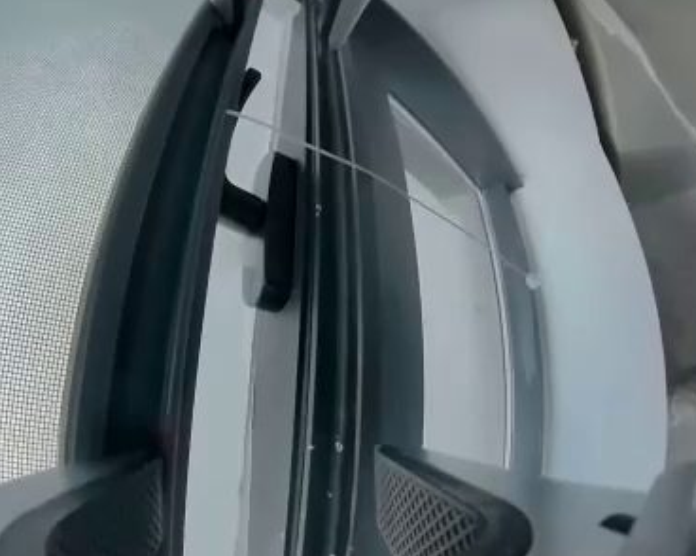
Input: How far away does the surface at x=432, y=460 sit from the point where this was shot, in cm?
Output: 6.7 cm
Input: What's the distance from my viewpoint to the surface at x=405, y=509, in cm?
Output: 6.1 cm
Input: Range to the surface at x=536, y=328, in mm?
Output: 664 mm
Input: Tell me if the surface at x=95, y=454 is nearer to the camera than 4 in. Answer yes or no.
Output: yes
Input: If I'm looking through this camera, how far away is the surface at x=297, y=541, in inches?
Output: 4.3 in
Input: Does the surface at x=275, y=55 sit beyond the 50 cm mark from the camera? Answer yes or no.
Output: no
